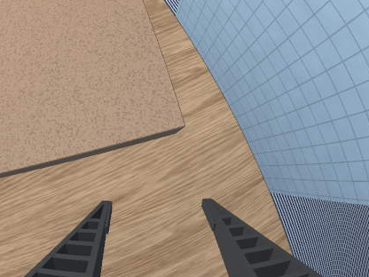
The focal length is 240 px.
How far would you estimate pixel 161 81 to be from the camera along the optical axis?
0.663ft

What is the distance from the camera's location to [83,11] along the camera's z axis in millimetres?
195

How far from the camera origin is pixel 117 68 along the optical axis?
196mm

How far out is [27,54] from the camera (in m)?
0.180

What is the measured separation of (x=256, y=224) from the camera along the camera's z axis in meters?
0.258

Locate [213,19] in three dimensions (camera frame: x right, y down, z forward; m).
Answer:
(0.117, -0.413, 0.794)

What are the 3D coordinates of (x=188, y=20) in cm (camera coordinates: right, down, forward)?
(3.3, -49.3, 95.3)

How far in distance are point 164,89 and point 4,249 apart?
242 millimetres

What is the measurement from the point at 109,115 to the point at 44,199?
0.384ft

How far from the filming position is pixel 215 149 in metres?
0.257

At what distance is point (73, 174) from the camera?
0.733ft

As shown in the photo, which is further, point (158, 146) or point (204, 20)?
point (204, 20)

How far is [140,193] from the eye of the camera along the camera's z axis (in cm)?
23.6

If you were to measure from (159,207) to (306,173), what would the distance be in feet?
2.156

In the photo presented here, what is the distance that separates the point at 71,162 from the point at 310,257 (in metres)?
1.344

